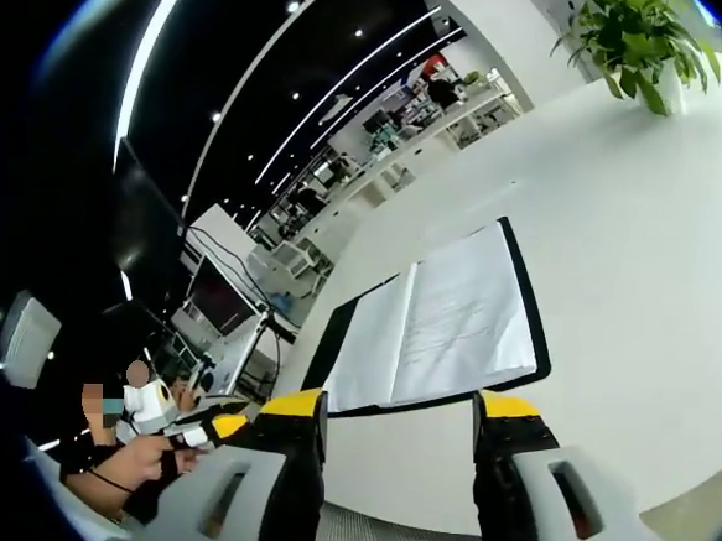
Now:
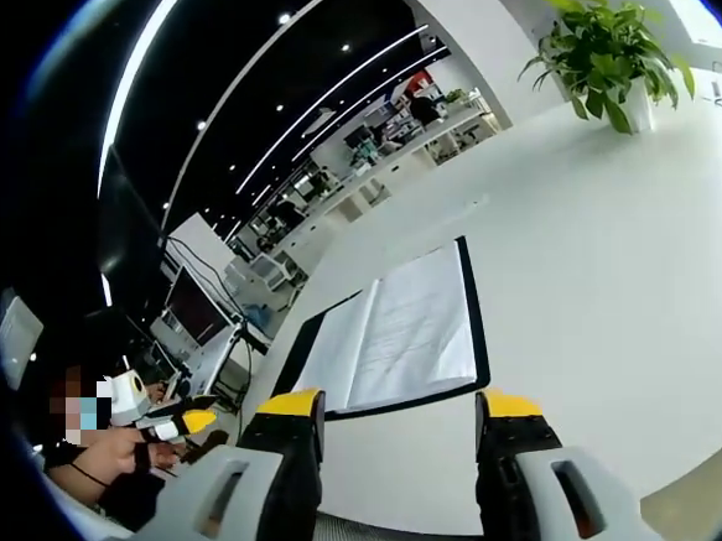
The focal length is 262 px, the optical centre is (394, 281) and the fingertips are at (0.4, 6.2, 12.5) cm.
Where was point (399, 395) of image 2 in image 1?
[452, 387]
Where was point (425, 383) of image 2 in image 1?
[483, 373]
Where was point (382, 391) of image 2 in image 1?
[432, 383]
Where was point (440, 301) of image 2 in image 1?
[492, 284]
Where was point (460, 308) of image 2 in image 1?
[514, 292]
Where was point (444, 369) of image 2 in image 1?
[503, 358]
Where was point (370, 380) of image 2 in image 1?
[418, 371]
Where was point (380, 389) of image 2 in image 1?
[430, 380]
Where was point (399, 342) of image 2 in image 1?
[448, 329]
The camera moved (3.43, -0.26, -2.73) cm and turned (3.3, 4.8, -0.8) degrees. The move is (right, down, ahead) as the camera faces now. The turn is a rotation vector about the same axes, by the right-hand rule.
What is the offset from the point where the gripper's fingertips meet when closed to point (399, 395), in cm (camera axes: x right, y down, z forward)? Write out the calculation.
In image 1: (452, 387)
Lens distortion: too large to triangulate
Estimated depth ~ 29.0 cm
Right of the camera ~ 0.5 cm
Down from the camera ~ 13.5 cm
From the fingertips = (right, down, depth) - fingertips = (0.5, 13.5, 29.0) - (0.4, 6.2, 12.5) = (0.1, 7.3, 16.5) cm
Would the fingertips close on that exact spot? no
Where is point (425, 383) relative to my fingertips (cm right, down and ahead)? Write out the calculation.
In image 1: (483, 373)
Lens distortion: too large to triangulate
Estimated depth ~ 27.4 cm
Right of the camera ~ 3.4 cm
Down from the camera ~ 11.3 cm
From the fingertips = (right, down, depth) - fingertips = (3.4, 11.3, 27.4) - (0.4, 6.2, 12.5) = (3.0, 5.1, 14.9) cm
Would the fingertips close on that exact spot? no
